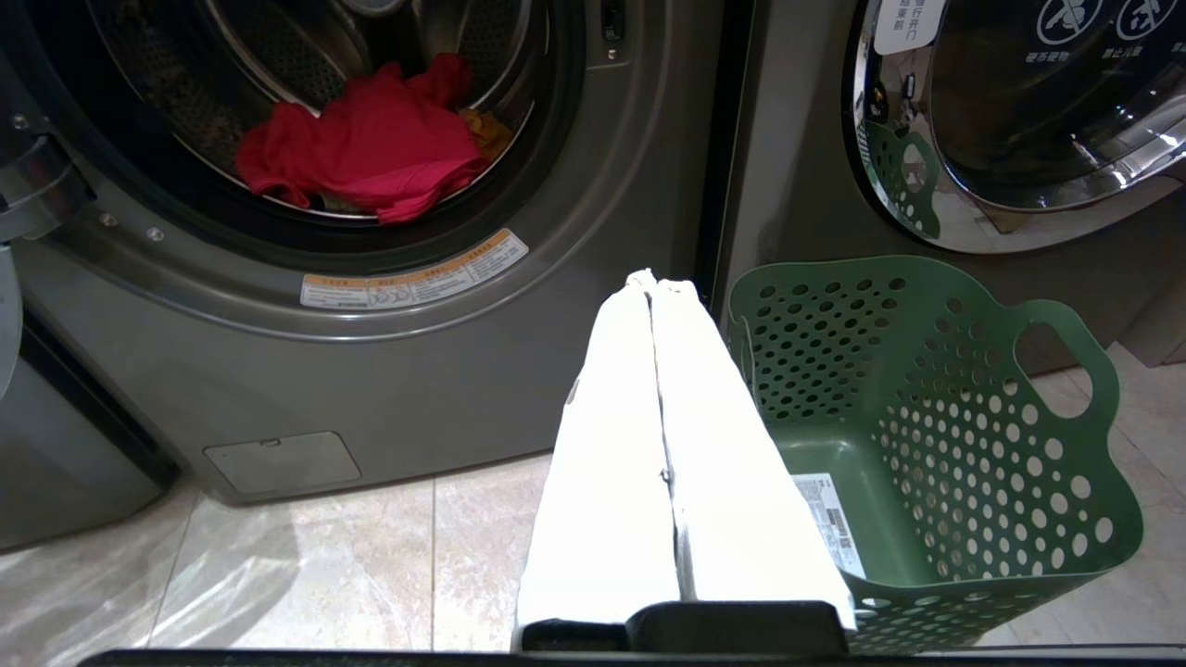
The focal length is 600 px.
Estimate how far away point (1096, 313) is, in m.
0.853
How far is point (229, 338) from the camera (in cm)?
60.7
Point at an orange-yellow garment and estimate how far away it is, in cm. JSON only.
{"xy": [492, 132], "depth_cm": 70.8}
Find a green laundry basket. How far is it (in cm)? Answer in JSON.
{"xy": [990, 506], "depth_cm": 62.7}
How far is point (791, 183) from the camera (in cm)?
61.5
